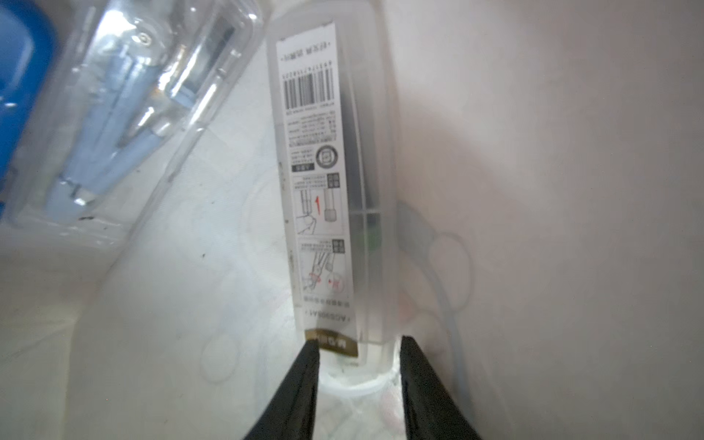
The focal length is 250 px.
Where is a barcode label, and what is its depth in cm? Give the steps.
Pixel: (309, 89)
Endpoints: (284, 94), (332, 83)
Apparent size = sqrt((332 - 284)^2 + (94 - 83)^2) = 49 px
Physical size ≈ 1.9 cm
Depth = focal length * physical size / apparent size = 250 * 1.9 / 49 = 9.7 cm
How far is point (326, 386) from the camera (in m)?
0.115
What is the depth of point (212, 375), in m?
0.136
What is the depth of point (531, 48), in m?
0.084
